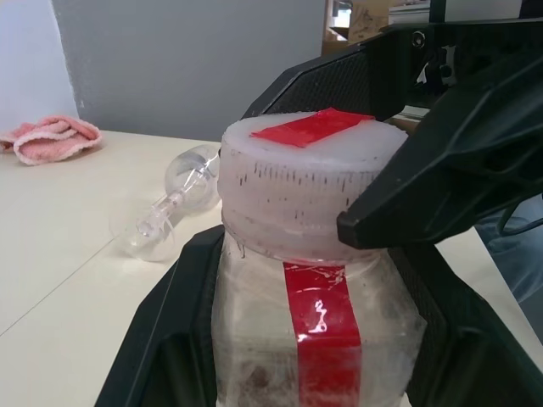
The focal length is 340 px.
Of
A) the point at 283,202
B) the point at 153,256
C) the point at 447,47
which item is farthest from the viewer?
the point at 153,256

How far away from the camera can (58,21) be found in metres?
0.708

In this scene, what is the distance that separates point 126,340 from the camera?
58 mm

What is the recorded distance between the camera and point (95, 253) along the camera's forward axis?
32.6cm

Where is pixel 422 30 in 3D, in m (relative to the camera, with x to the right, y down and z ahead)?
(0.047, -0.054, 0.103)

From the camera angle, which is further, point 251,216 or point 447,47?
point 447,47

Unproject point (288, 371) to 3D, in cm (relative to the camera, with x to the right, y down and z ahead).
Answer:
(0.3, 3.0, 6.1)

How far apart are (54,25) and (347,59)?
2.797ft

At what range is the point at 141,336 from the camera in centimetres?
5.8

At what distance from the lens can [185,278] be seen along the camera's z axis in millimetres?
66

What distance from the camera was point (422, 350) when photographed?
0.202ft

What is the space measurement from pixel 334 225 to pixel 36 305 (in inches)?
11.71

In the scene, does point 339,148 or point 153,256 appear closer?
point 339,148

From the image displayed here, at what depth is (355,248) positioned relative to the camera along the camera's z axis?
0.060m

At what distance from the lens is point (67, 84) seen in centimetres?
75.7

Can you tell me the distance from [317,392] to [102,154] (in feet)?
2.018

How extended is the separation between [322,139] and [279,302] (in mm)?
33

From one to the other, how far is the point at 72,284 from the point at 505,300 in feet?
1.244

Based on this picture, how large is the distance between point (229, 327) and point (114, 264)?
0.290 metres

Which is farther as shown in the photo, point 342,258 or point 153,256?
point 153,256

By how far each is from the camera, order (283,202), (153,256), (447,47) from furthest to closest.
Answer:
(153,256) > (447,47) > (283,202)

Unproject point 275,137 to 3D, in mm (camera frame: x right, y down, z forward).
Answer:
(1, -13, 65)

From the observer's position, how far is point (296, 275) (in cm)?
6.5
